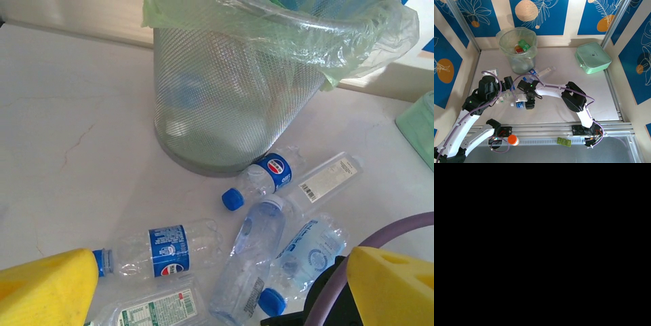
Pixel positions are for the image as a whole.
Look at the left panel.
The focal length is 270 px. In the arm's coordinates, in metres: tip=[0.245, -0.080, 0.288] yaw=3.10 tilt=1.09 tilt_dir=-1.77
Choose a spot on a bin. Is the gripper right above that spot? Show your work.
Bin: at (231, 102)
Spot straight below the gripper: (162, 320)
Offset right in the image ≈ 0.041 m
Offset up in the image ≈ 0.198 m
Image right, in the arm's axes = (cos(yaw), sin(yaw)) = (cos(3.10), sin(3.10)) = (-0.999, 0.042)
Image up, in the arm's axes = (-sin(yaw), cos(yaw)) = (-0.042, -0.999)
Move = offset right × image right + offset up × image up = 0.041 × (-0.999, 0.042) + 0.198 × (-0.042, -0.999) = (-0.049, -0.196) m
New position = tip + move = (0.245, -0.080) + (-0.049, -0.196) = (0.196, -0.276) m
Length of the move = √((-0.049)² + (-0.196)²) = 0.202 m
Lined up (within 0.02 m)? 0.202 ≥ 0.02, so no
